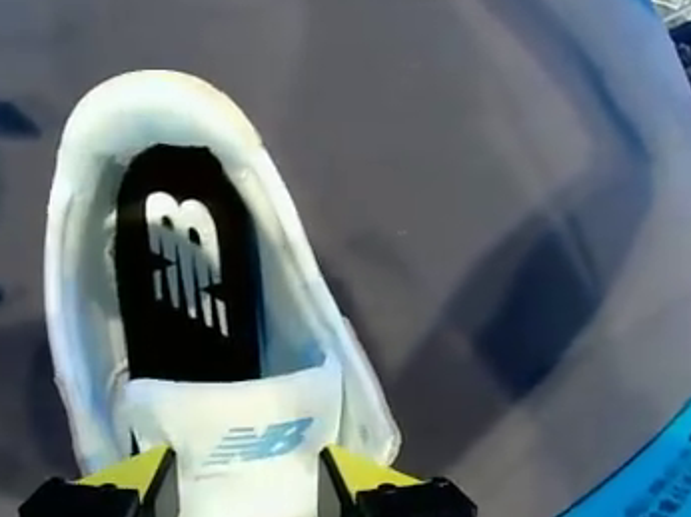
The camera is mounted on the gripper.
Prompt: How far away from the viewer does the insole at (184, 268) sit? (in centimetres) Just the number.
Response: 15.8

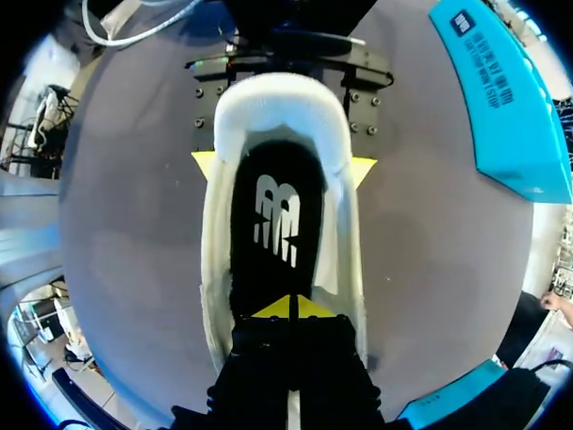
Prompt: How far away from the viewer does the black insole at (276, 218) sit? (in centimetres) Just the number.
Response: 12.5

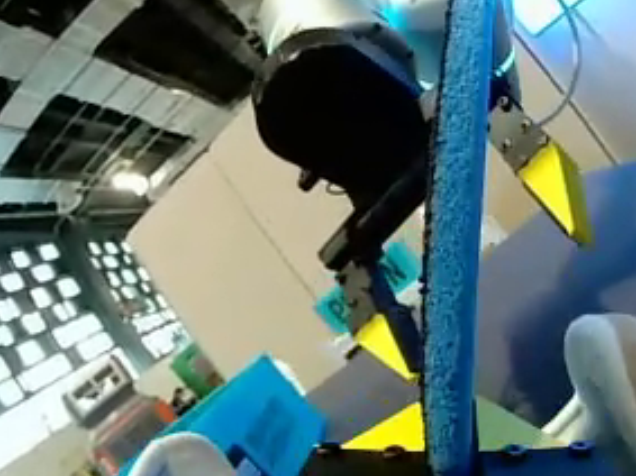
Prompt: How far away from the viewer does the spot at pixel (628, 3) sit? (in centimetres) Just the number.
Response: 173.6

